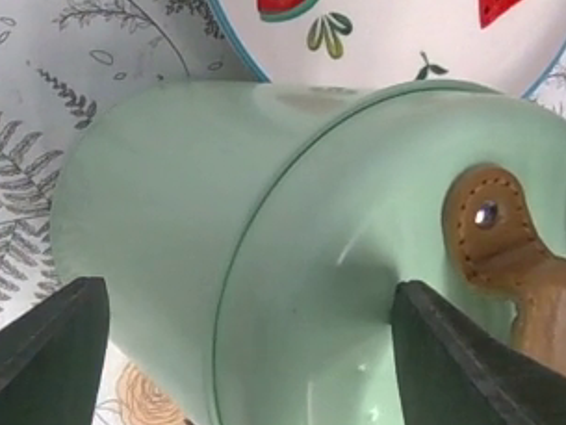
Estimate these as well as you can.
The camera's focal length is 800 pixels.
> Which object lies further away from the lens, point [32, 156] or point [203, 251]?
point [32, 156]
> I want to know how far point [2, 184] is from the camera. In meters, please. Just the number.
0.267
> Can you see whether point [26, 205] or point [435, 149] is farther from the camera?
point [26, 205]
